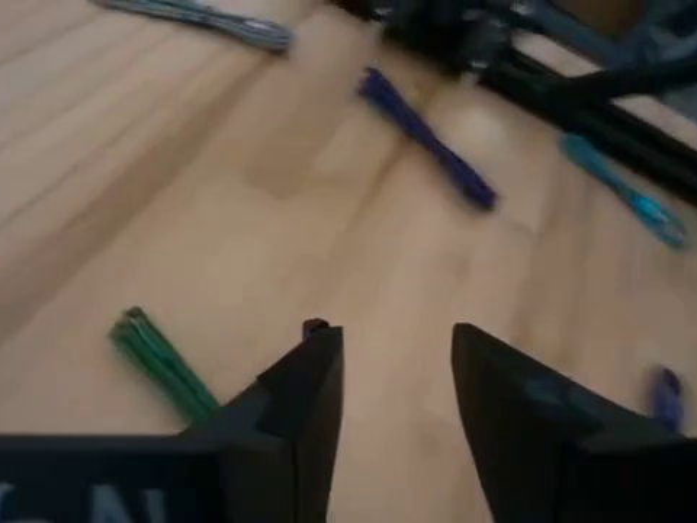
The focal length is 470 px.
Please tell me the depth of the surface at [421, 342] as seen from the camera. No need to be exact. Around 29cm.
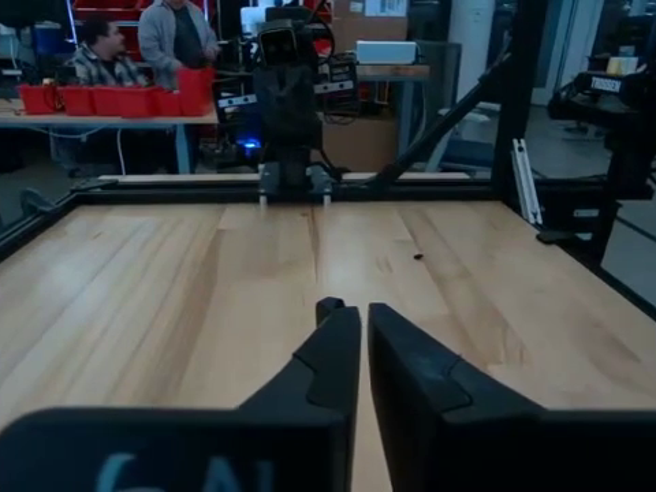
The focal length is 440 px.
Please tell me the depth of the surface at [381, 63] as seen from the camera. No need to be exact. Around 211cm.
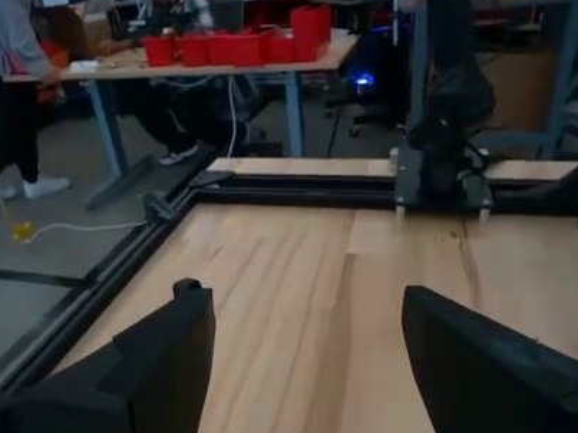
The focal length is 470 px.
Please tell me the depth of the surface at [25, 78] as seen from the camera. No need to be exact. Around 232cm.
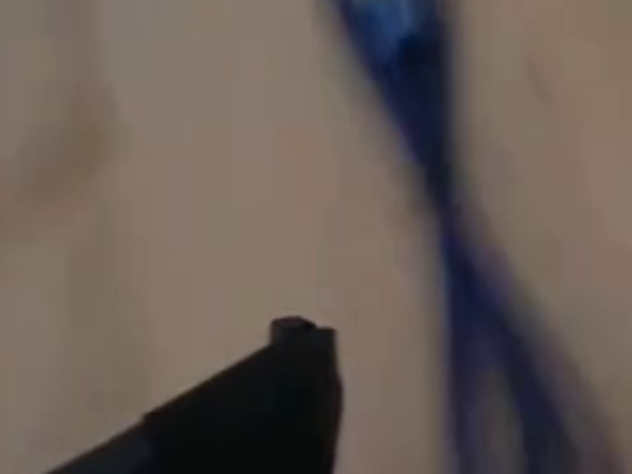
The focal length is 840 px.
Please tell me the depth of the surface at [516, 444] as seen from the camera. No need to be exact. Around 14cm.
